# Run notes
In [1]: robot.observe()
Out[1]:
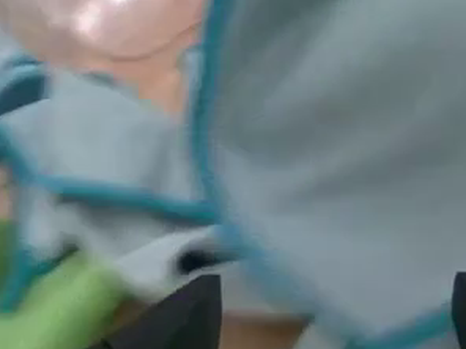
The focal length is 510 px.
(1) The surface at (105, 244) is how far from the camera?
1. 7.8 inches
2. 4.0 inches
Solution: 1. 7.8 inches
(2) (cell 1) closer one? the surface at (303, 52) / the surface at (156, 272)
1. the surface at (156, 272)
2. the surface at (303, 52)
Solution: 2. the surface at (303, 52)
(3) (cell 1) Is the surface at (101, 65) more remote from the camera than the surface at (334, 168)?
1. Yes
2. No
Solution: 1. Yes
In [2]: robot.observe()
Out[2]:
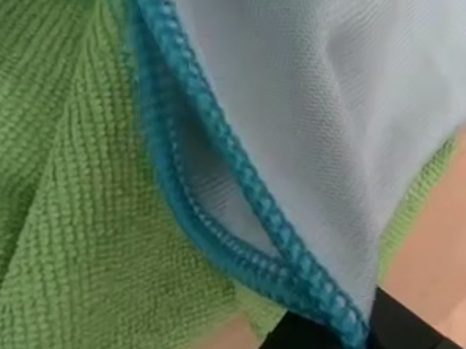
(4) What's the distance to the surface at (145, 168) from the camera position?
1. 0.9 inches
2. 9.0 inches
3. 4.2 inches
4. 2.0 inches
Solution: 3. 4.2 inches
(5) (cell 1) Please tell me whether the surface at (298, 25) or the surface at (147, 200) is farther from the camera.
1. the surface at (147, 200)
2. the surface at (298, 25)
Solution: 1. the surface at (147, 200)
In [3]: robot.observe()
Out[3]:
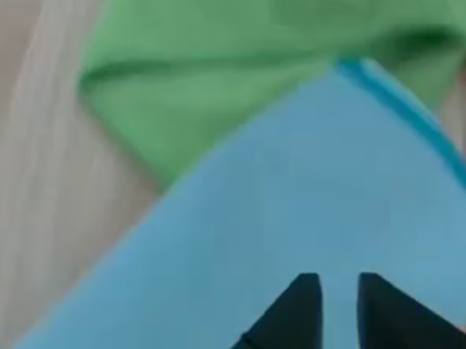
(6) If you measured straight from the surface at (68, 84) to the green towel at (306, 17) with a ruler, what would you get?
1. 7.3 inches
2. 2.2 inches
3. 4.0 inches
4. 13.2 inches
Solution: 3. 4.0 inches
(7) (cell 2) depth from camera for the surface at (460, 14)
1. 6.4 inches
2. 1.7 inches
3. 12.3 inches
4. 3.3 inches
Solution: 1. 6.4 inches
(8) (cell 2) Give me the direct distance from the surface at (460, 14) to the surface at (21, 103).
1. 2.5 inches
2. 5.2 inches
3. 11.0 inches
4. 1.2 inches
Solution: 2. 5.2 inches
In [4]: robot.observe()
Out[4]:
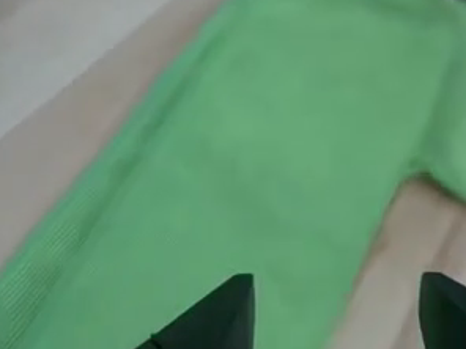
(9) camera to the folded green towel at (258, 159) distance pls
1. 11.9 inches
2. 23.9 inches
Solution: 1. 11.9 inches
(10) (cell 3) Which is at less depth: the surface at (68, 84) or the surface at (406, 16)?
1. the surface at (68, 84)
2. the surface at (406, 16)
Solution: 1. the surface at (68, 84)
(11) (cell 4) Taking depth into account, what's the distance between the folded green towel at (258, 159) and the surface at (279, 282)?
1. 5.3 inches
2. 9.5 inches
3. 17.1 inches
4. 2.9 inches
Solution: 4. 2.9 inches
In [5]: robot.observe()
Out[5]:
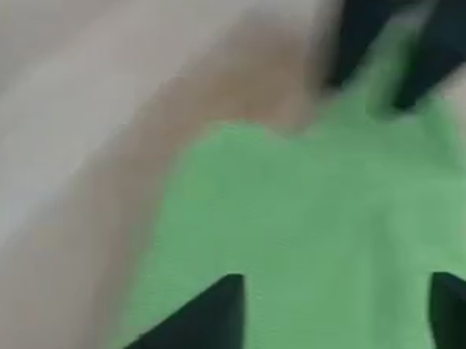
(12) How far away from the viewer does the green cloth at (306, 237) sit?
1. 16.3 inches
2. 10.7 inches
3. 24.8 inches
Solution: 2. 10.7 inches
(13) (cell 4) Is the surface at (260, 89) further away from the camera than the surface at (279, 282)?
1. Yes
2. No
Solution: 1. Yes
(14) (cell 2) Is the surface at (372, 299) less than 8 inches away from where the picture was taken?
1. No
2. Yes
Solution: 2. Yes
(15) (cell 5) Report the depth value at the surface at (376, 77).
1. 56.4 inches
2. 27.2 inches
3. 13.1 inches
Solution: 3. 13.1 inches
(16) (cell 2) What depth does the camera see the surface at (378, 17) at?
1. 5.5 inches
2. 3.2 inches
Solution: 1. 5.5 inches
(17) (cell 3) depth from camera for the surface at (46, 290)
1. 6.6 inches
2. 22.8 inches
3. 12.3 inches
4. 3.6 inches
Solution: 1. 6.6 inches
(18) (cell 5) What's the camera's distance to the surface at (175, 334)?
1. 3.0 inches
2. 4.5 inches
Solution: 1. 3.0 inches
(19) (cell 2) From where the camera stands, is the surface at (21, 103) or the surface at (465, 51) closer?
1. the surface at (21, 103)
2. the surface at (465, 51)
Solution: 1. the surface at (21, 103)
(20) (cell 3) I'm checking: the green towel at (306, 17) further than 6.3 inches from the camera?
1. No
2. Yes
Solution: 2. Yes
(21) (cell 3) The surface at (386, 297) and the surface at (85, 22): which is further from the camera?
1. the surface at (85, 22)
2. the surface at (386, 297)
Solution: 1. the surface at (85, 22)
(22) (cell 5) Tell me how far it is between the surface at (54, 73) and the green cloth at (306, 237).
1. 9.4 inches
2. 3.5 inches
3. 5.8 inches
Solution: 3. 5.8 inches
